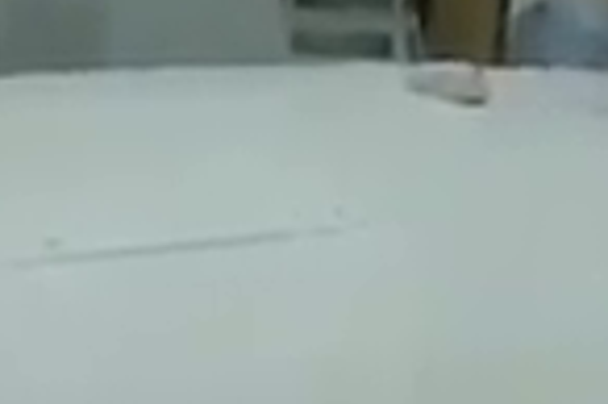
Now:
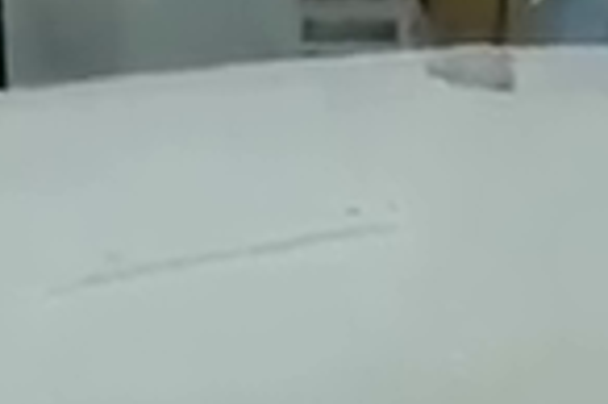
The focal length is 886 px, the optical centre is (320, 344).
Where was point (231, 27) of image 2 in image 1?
[217, 29]
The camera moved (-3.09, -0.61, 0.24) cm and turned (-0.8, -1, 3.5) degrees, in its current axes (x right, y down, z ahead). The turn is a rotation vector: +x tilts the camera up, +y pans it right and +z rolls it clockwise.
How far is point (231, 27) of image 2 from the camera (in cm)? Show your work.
Match in image 1: (217, 29)
Lens distortion: too large to triangulate
Depth ≈ 126.6 cm
